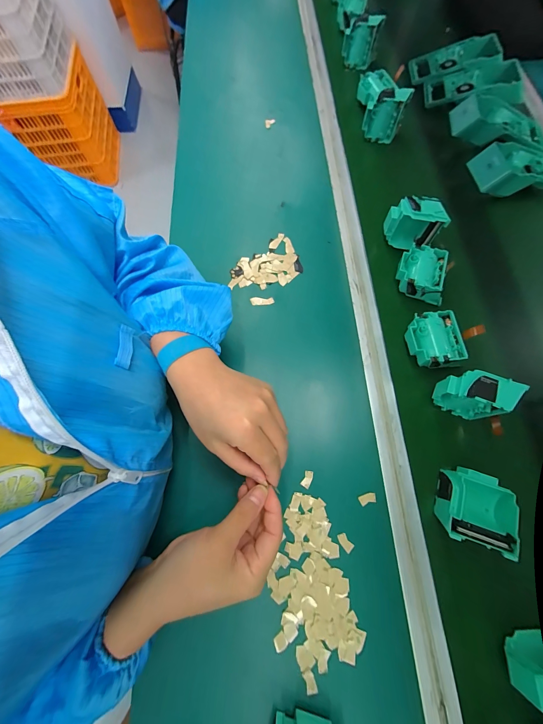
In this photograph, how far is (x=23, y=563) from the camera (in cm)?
17.3

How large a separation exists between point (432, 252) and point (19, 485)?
0.541 meters

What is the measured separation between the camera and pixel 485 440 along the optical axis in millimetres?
390

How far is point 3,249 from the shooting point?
180 mm

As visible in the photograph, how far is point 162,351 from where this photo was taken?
0.289 meters

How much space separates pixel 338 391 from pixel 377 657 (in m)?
0.291

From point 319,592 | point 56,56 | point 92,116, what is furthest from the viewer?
point 92,116

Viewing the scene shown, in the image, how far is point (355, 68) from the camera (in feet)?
2.162

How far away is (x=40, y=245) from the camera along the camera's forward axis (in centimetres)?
20.0

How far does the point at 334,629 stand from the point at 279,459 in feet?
0.691

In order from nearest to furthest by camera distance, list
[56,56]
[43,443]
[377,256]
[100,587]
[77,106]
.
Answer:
[43,443] < [100,587] < [377,256] < [56,56] < [77,106]

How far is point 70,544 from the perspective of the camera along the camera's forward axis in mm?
195

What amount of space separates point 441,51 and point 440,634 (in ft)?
3.494

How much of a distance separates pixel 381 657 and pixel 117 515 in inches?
12.41

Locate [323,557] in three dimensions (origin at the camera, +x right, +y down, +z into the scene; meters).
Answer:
(0.061, 0.228, 0.331)

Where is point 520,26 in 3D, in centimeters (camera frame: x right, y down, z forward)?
(64.0, -86.2, 72.7)

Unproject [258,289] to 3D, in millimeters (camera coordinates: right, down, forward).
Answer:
(-22, -118, 459)

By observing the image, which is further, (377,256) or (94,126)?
(94,126)

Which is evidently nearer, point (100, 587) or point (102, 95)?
point (100, 587)

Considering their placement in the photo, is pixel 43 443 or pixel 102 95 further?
pixel 102 95

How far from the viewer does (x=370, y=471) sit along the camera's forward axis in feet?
1.192

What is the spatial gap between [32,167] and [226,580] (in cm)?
35.5

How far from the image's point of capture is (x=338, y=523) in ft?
1.126
